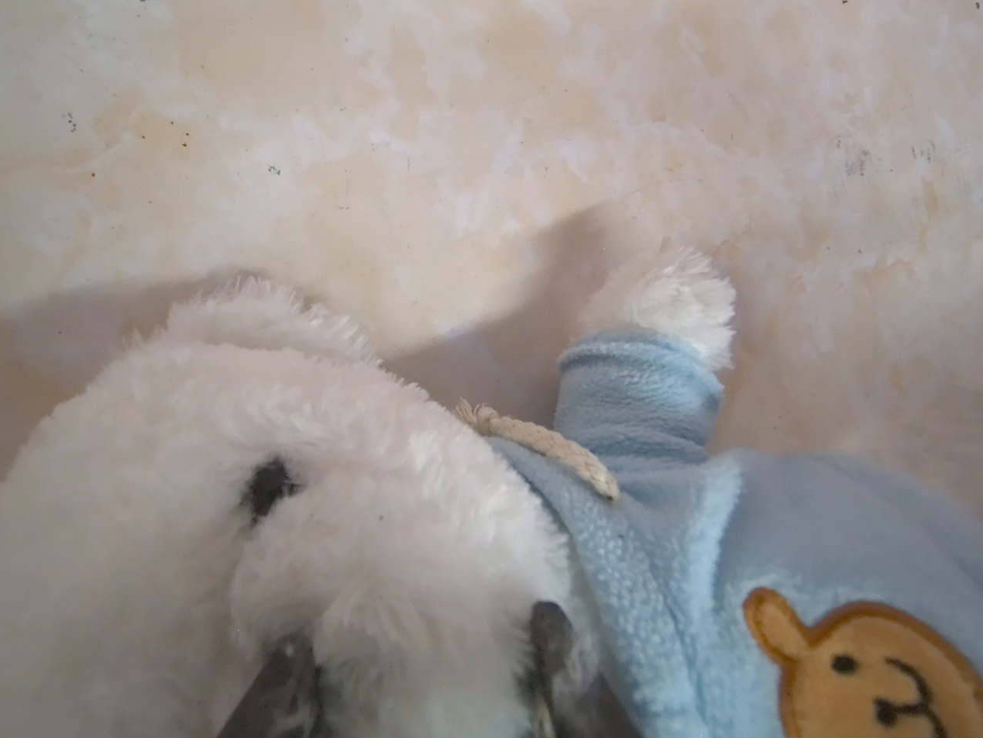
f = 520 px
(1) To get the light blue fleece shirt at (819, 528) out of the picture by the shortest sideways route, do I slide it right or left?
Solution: right
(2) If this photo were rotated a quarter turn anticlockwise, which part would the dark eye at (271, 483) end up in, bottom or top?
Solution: bottom
